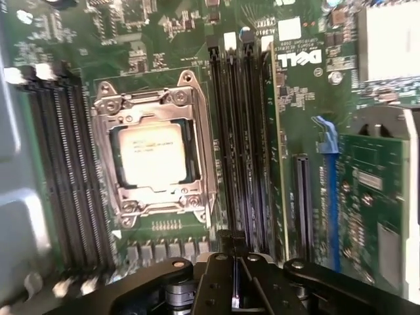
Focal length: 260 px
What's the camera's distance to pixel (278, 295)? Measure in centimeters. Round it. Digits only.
8
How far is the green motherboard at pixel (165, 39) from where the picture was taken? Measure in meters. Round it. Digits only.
0.16
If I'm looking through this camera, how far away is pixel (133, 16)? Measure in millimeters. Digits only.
164
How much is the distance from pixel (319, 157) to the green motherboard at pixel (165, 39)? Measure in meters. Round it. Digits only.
0.13
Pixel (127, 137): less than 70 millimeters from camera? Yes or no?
no
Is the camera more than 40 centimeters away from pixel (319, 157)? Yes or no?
no
